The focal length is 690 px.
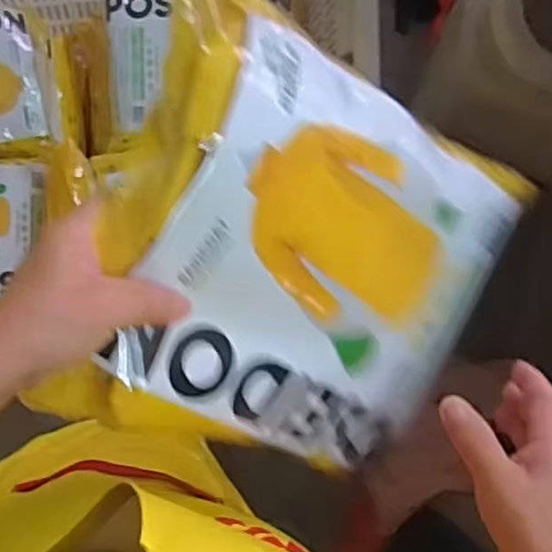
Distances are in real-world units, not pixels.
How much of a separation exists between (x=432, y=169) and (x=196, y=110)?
162 millimetres

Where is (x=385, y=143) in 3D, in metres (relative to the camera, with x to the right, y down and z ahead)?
(0.055, -0.070, 0.412)

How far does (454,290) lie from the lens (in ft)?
1.592

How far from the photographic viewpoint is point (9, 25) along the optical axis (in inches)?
41.04

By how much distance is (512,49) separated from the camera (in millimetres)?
912

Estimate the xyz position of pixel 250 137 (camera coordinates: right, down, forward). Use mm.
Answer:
(-16, -65, 348)

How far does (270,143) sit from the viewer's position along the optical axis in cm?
35.6

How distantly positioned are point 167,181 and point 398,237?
157 mm

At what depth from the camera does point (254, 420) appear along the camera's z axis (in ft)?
1.342

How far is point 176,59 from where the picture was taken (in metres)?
0.345

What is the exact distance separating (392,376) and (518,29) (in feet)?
1.888

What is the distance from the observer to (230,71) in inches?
13.52

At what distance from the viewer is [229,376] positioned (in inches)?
15.20

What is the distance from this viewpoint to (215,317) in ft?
1.226

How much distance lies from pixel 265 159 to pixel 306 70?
55 millimetres

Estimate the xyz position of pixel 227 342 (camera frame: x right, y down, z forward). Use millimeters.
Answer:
(-29, 38, 381)
